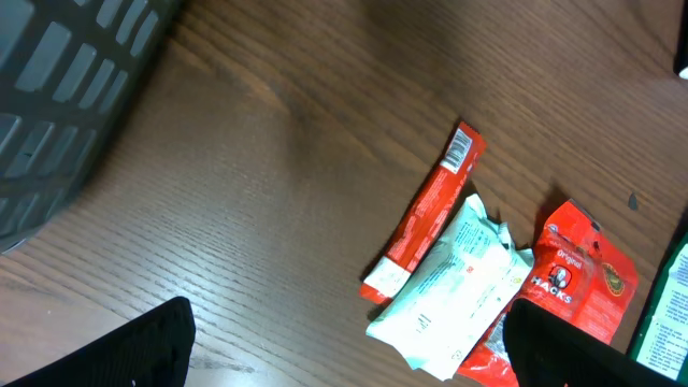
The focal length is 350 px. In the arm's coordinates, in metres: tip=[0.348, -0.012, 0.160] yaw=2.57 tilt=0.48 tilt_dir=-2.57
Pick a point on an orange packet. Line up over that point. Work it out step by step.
Orange packet: pixel (582, 283)
Spot straight below the gripper: (296, 234)
Error right in the image ≈ 0.219 m
Error up in the image ≈ -0.037 m
Image right, in the arm's axes = (cos(yaw), sin(yaw)) = (cos(2.57), sin(2.57)) = (-0.841, 0.541)
Image up, in the arm's axes = (-sin(yaw), cos(yaw)) = (-0.541, -0.841)
Move = error right × image right + error up × image up = 0.219 × (-0.841, 0.541) + (-0.037) × (-0.541, -0.841) = (-0.164, 0.150) m
Goal = tip + move = (0.348, -0.012) + (-0.164, 0.150) = (0.184, 0.138) m
Length of the move = √((-0.164)² + 0.150²) = 0.222 m
Lined up already (within 0.02 m)? 0.222 ≥ 0.02, so no
